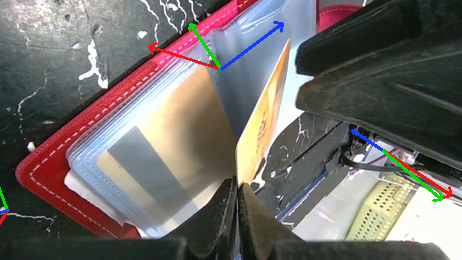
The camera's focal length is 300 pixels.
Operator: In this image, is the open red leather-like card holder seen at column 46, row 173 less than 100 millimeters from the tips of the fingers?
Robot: yes
